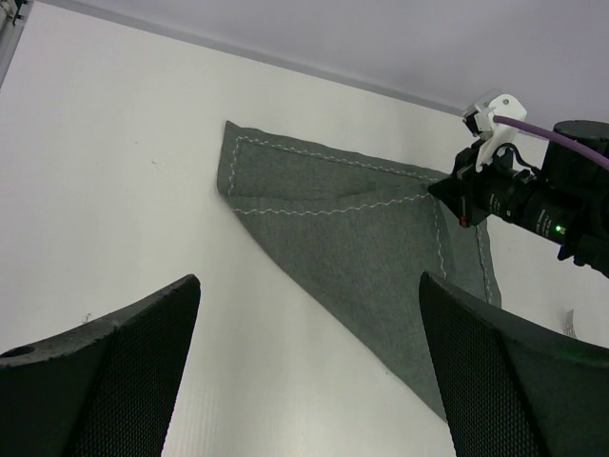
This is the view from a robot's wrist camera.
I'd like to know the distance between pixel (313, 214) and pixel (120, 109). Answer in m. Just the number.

0.316

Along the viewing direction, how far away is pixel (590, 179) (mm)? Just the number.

337

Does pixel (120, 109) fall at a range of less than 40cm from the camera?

no

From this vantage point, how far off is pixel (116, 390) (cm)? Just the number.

8.6

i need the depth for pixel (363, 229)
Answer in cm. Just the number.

58.9

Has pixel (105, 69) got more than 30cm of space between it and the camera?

yes

